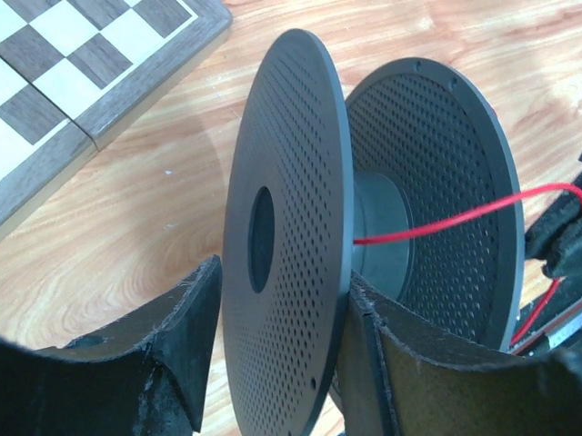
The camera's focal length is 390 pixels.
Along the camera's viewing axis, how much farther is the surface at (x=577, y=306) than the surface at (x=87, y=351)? 354 mm
